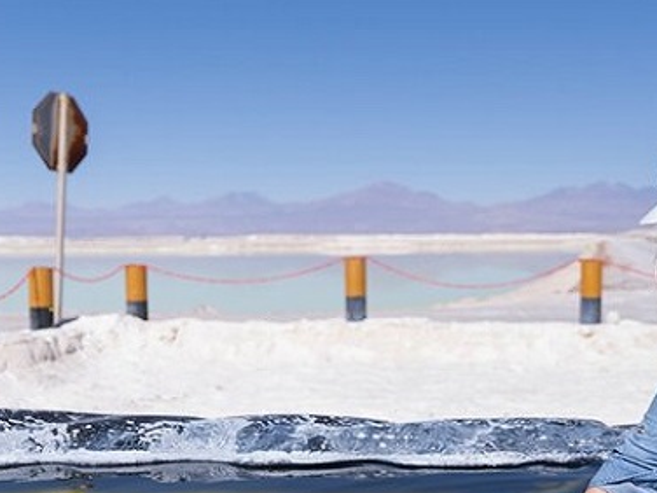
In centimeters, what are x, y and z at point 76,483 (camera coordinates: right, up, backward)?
(-102, -98, -473)

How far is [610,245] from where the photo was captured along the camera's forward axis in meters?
35.9

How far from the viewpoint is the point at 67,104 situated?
11.7m

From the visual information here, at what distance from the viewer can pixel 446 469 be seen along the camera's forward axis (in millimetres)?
4749

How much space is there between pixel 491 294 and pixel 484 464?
67.7 feet

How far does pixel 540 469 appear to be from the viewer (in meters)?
4.70

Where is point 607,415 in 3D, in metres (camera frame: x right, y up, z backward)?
(1.86, -1.12, -7.20)

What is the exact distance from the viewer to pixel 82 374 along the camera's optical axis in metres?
9.68

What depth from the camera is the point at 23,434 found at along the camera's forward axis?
515 centimetres

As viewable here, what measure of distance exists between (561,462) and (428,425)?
0.66 m

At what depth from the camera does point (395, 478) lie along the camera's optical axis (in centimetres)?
465

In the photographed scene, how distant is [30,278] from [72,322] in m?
0.55

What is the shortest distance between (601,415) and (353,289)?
208 inches

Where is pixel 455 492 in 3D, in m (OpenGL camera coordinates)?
(0.50, -0.98, -4.38)

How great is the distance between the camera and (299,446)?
4.97 m

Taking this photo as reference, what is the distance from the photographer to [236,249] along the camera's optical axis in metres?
65.0

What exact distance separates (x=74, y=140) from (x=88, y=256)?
43092mm

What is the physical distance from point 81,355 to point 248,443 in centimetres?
563
